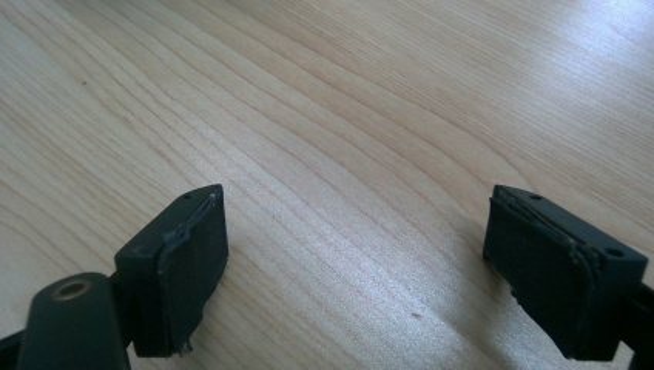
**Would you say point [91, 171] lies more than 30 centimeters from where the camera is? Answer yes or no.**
No.

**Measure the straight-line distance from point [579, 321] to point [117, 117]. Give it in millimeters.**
152 millimeters.

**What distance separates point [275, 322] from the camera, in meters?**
0.093 meters.

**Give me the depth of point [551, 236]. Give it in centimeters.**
6.6 centimeters.

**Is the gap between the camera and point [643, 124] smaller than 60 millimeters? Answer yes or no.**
No.

